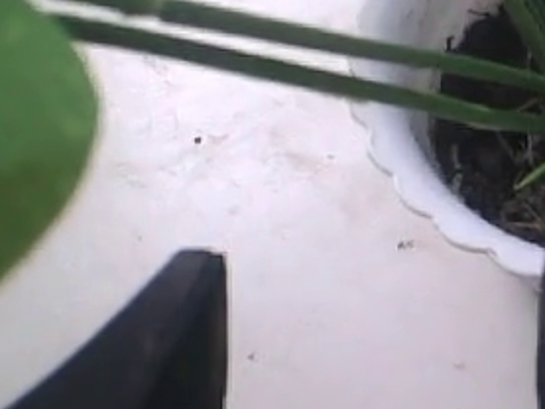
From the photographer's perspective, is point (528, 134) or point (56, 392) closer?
point (56, 392)

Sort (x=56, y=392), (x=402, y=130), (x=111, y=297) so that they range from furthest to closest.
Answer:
(x=111, y=297) → (x=402, y=130) → (x=56, y=392)

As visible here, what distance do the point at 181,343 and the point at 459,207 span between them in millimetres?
128

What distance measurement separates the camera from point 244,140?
34.7cm

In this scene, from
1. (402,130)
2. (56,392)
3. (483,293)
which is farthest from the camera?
(483,293)

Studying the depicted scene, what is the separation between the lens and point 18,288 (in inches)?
13.84

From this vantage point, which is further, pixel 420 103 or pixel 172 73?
pixel 172 73

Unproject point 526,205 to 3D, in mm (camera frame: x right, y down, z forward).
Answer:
(64, 1, 243)

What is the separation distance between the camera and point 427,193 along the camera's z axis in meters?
0.216

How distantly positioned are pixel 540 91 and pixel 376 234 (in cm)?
7.8

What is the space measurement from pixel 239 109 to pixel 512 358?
0.134 metres

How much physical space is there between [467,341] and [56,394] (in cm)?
21.3

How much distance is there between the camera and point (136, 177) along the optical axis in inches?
14.00

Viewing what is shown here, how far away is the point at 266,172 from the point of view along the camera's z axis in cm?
33.8

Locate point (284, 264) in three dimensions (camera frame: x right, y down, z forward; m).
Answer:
(0.004, 0.019, 0.319)

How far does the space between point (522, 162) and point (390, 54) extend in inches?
1.80

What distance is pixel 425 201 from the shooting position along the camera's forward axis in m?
0.214

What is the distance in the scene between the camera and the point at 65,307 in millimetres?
342

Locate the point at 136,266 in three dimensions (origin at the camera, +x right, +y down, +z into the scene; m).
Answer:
(-0.045, 0.020, 0.339)

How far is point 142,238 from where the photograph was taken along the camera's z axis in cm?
34.3

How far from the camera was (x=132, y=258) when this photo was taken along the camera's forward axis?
34.1cm

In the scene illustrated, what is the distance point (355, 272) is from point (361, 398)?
3.9 cm

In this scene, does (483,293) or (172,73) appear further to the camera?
(172,73)
